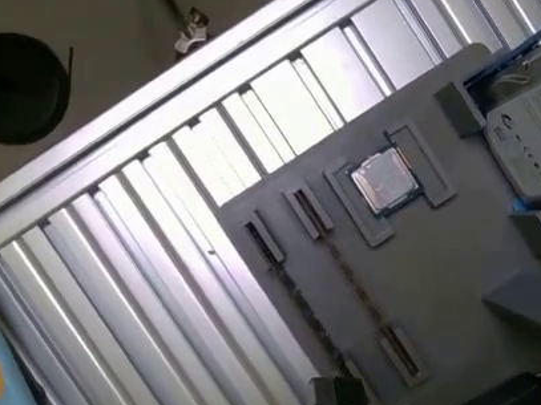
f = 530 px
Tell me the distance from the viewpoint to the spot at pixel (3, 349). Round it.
32 cm
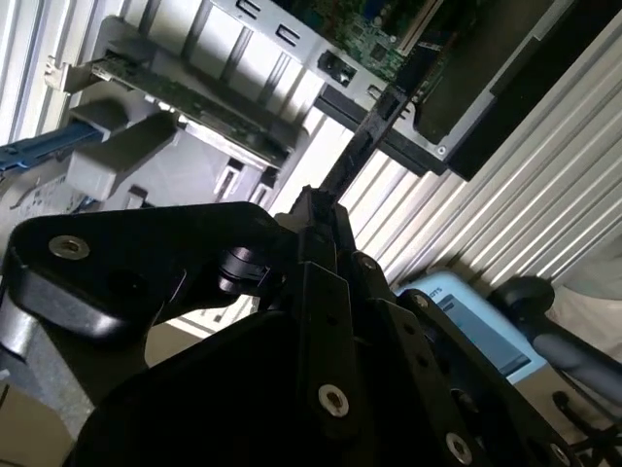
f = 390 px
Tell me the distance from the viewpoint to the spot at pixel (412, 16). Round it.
32 cm
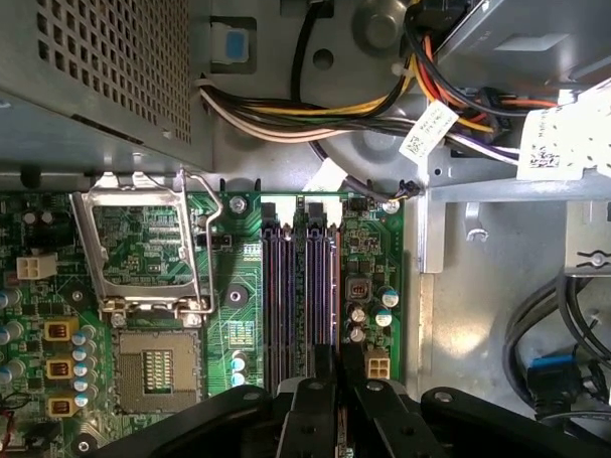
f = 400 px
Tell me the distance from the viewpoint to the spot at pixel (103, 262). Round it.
17 cm
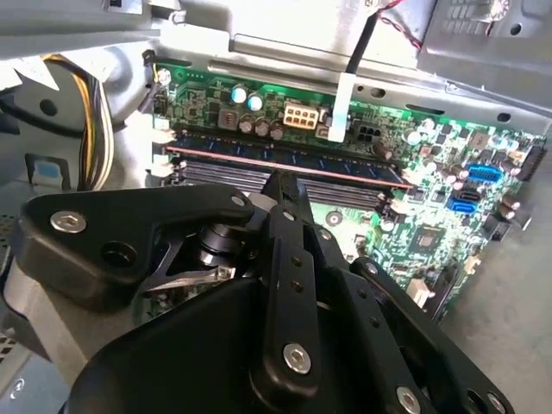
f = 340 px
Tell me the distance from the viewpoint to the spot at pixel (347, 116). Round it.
19 cm
